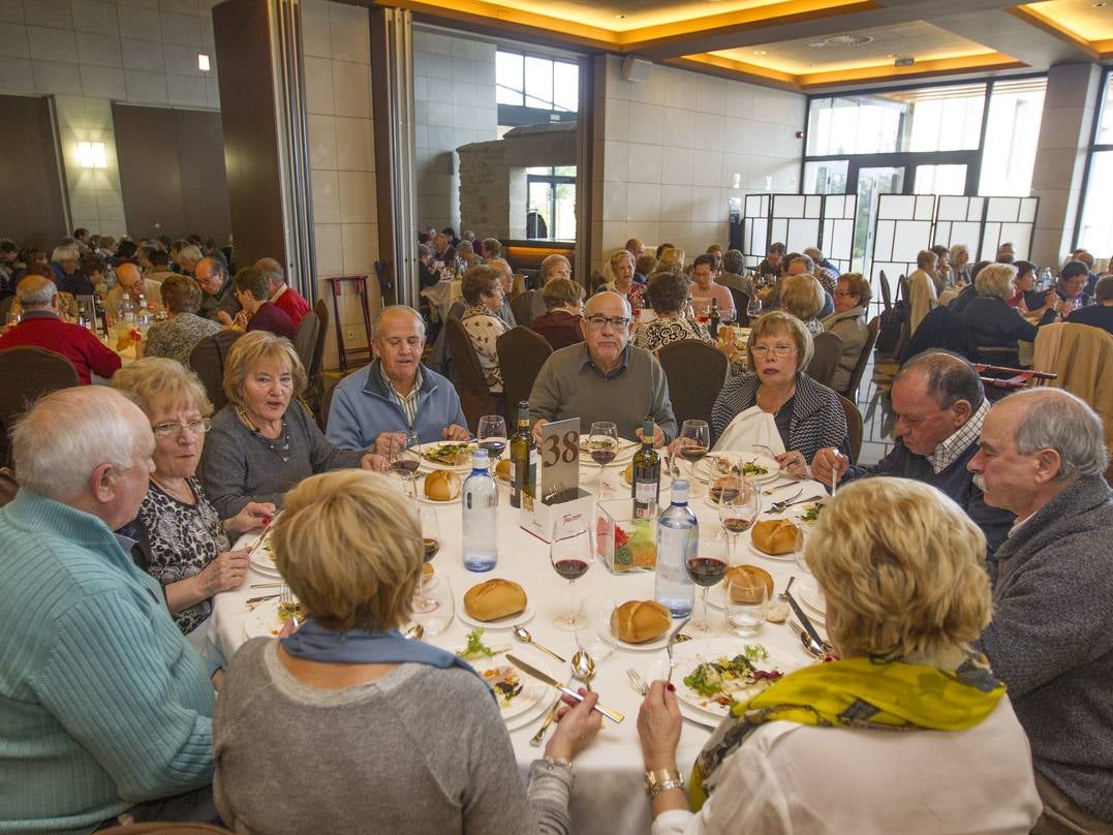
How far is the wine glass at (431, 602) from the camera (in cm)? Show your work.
Edges: (434, 574), (434, 637)
Actual size: about 14.1 cm
Size in pixels = 637 - 574 = 63 px
Focal length: about 810 px
Depth = focal length * actual size / size in pixels = 810 * 14.1 / 63 = 181.3 cm
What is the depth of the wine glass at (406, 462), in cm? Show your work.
Edges: (408, 433), (408, 496)
Actual size: about 21.9 cm
Size in pixels = 496 - 433 = 63 px
Depth = focal length * actual size / size in pixels = 810 * 21.9 / 63 = 281.6 cm
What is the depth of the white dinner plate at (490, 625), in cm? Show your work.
Edges: (455, 614), (534, 616)
Actual size: about 17.7 cm
Size in pixels = sqrt((534 - 455)^2 + (616 - 614)^2) = 79 px
Depth = focal length * actual size / size in pixels = 810 * 17.7 / 79 = 181.5 cm
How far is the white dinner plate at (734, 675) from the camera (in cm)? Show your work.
Edges: (686, 715), (800, 644)
Actual size: about 28.0 cm
Size in pixels = sqrt((800 - 686)^2 + (715 - 644)^2) = 134 px
Depth = focal length * actual size / size in pixels = 810 * 28.0 / 134 = 169.3 cm
